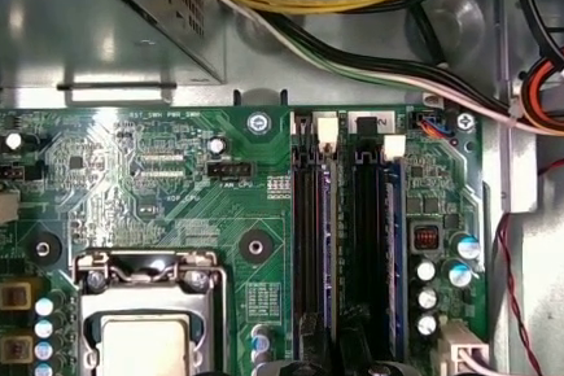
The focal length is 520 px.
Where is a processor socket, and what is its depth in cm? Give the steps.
Position in the image: (144, 363)
Edges: (79, 338), (225, 332)
Span in the image = √((225 − 79)² + (338 − 332)²) = 146 px
True span ≈ 4.9 cm
Distance from the camera = focal length × true span / span in the image = 520 × 4.9 / 146 = 17.5 cm
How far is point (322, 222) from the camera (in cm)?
16.2
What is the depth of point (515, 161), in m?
0.186
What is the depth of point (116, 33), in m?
0.107
